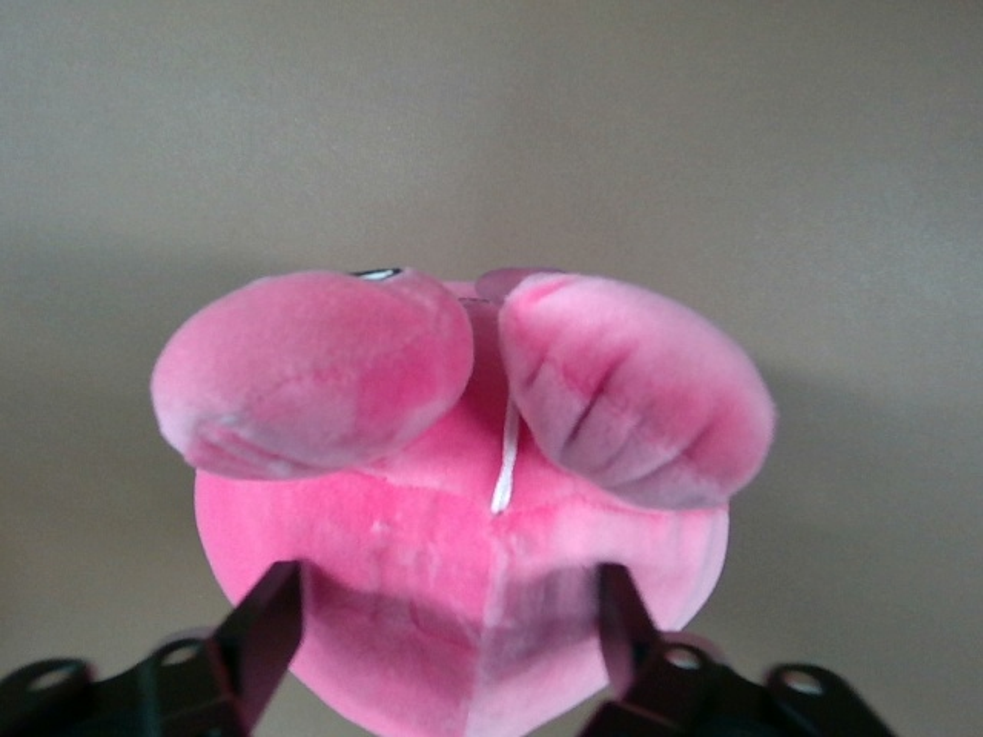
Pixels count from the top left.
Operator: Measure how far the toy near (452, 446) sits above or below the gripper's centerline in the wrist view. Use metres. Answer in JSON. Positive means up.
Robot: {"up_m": 0.041}
